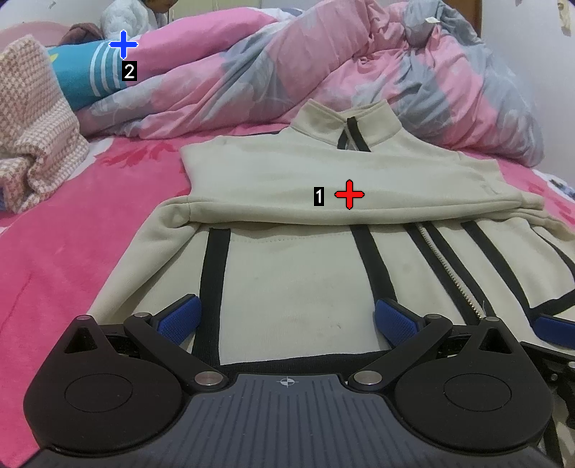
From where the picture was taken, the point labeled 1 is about 0.21 m away.
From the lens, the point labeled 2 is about 0.38 m away.
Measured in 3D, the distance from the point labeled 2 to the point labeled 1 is 0.57 m.
